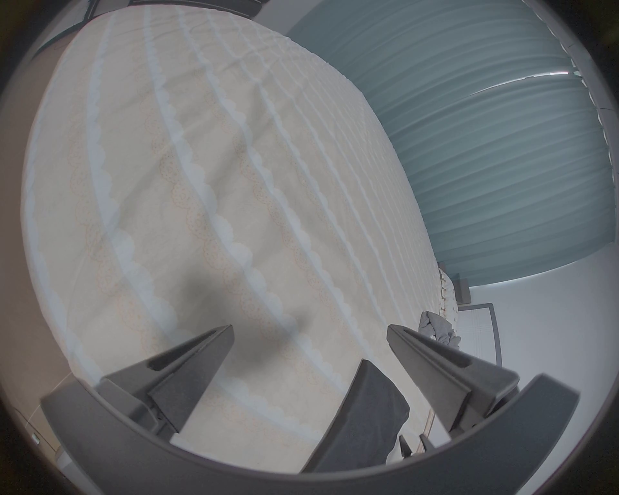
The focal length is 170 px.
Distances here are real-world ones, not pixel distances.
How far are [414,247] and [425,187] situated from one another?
0.947 meters

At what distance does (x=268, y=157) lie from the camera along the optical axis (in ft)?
0.608

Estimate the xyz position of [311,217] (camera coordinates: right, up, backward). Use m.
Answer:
(0.004, 0.039, -0.215)

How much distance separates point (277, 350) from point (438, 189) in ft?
5.277

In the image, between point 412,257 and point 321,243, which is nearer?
point 321,243

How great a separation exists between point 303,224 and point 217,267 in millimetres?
111

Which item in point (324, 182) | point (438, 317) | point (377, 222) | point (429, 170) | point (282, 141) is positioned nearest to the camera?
point (282, 141)

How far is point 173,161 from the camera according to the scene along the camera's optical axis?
0.111 meters

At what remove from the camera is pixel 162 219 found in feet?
0.332

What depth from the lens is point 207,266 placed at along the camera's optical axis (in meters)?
0.120

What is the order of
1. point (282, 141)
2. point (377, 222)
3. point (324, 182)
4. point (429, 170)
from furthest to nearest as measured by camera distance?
point (429, 170) > point (377, 222) > point (324, 182) > point (282, 141)

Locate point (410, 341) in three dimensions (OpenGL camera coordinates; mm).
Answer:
(49, -45, -66)

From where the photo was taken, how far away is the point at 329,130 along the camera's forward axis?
318 mm

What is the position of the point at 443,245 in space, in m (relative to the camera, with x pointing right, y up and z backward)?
(1.271, 0.021, -1.319)

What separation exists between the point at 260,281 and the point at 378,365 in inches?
10.94

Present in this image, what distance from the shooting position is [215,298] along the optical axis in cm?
11.9

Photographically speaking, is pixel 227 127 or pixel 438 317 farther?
pixel 438 317

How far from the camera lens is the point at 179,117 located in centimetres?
11.5

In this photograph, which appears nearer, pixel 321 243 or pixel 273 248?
pixel 273 248

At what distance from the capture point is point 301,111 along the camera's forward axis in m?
0.261

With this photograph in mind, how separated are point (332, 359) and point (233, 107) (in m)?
0.341

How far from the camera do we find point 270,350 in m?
0.139

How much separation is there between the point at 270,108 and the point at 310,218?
183 millimetres
